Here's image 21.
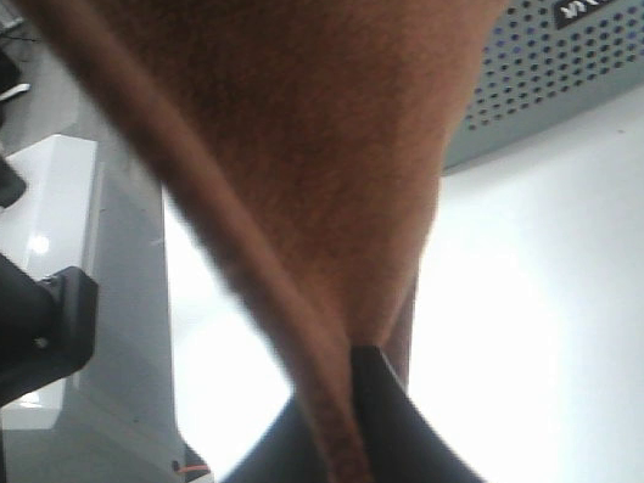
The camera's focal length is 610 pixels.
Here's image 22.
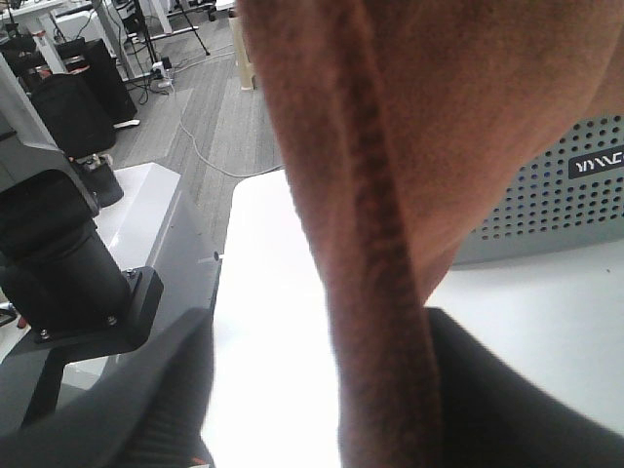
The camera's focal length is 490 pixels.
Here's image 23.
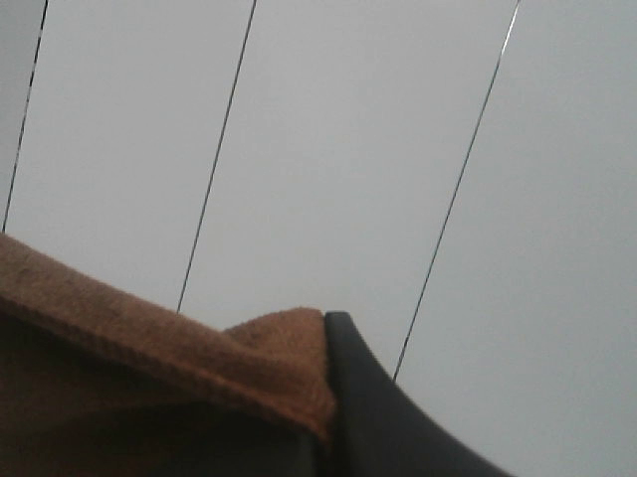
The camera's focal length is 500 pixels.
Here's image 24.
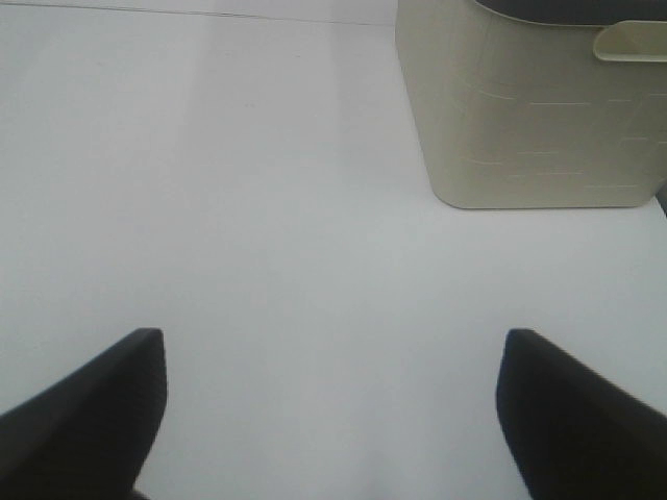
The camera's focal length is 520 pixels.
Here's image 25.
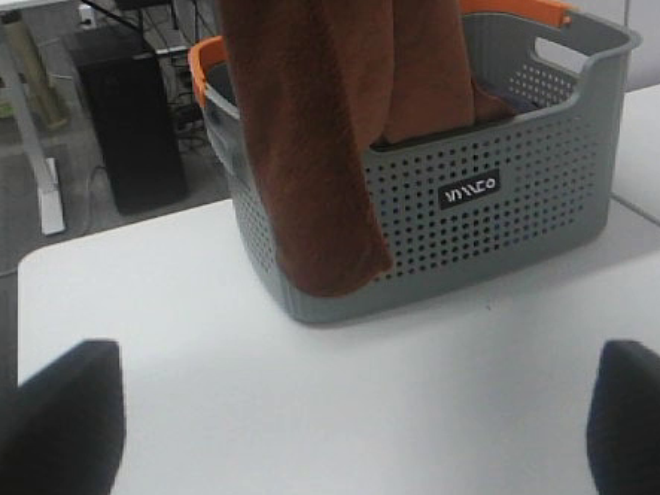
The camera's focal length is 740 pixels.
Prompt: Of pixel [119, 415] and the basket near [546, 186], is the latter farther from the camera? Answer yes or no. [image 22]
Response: Yes.

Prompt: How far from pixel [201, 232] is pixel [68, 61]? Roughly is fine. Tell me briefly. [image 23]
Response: About 11 inches.

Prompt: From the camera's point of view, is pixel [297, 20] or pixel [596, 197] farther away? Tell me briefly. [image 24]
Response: I think pixel [297, 20].

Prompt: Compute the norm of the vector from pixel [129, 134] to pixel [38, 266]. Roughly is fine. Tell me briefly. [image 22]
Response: 96 inches

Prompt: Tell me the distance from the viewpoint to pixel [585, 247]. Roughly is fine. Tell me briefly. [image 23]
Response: Depth: 22 inches.

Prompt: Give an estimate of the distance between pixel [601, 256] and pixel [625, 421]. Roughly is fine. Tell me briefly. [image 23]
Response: Estimated: 8 inches.

